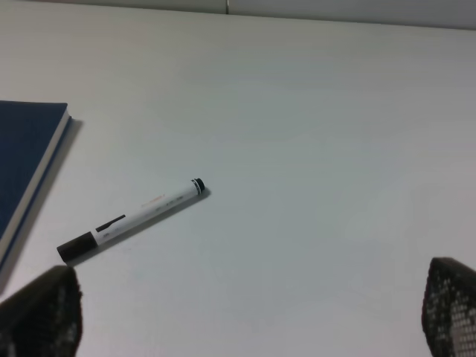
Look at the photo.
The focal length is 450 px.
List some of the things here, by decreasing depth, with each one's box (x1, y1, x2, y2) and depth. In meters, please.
1. dark blue book: [0, 101, 70, 268]; 0.470 m
2. white marker pen: [57, 178, 205, 263]; 0.394 m

